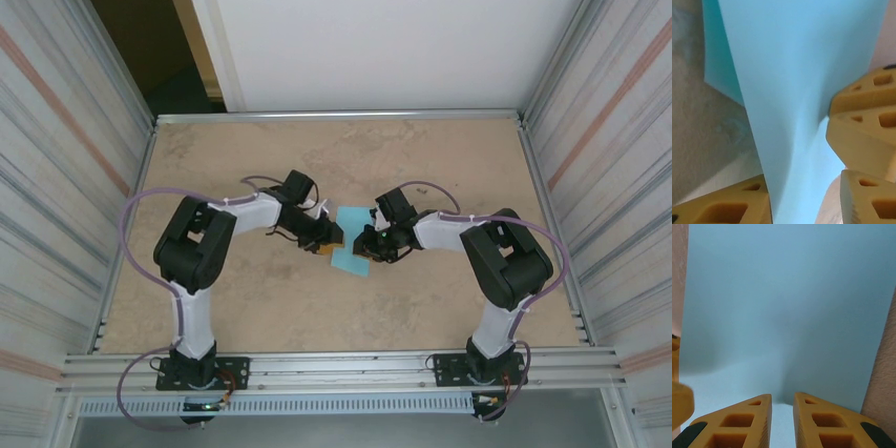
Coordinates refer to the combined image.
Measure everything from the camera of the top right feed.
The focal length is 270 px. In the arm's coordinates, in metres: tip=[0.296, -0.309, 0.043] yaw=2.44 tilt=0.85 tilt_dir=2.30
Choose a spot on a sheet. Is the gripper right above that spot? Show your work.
Sheet: at (800, 24)
Going straight down, the gripper lands at: (772, 155)
Gap right in the picture: about 0.021 m
Gap up in the picture: about 0.046 m
Picture right, in the arm's axes = (cos(yaw), sin(yaw)) = (cos(2.44), sin(2.44)) = (-0.764, 0.645)
Picture up, in the arm's axes = (-sin(yaw), cos(yaw)) = (-0.645, -0.764)
Move = gap right * picture right + gap up * picture up = 0.021 * (-0.764, 0.645) + 0.046 * (-0.645, -0.764) = (-0.046, -0.022) m
Target = tip + move = (0.296, -0.309) + (-0.046, -0.022) = (0.250, -0.331) m
Distance to move = sqrt((-0.046)^2 + (-0.022)^2) = 0.051 m
Lined up (within 0.02 m)? 0.051 >= 0.02, so no
